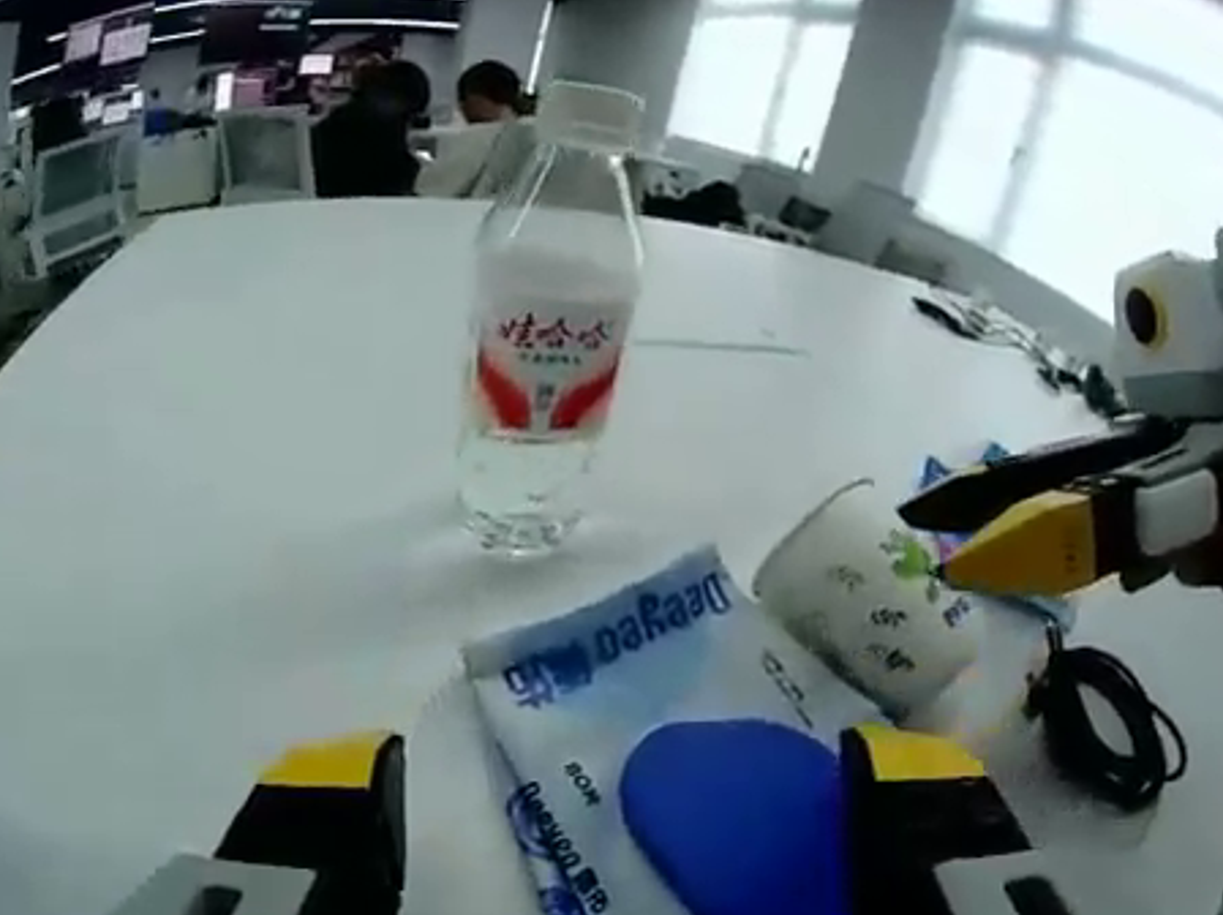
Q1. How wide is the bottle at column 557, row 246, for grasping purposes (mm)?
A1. approx. 49 mm

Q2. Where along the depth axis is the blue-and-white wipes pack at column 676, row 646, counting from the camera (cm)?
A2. approx. 19.6 cm

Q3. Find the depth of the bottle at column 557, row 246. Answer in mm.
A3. approx. 159 mm

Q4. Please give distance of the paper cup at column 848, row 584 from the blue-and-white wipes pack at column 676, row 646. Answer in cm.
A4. approx. 6.4 cm

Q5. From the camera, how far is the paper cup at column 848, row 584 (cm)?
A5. approx. 18.5 cm

